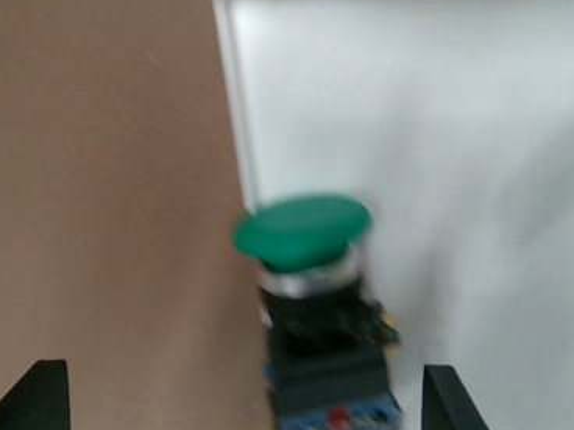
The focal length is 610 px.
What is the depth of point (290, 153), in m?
0.245
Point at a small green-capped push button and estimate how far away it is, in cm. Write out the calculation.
Location: (303, 232)
Endpoints: (239, 248), (370, 216)
Apparent size = sqrt((370 - 239)^2 + (248 - 216)^2) = 135 px
Real size: about 4.6 cm
Depth = focal length * real size / apparent size = 610 * 4.6 / 135 = 20.8 cm
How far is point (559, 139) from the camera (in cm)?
22.8
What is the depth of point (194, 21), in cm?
25.6
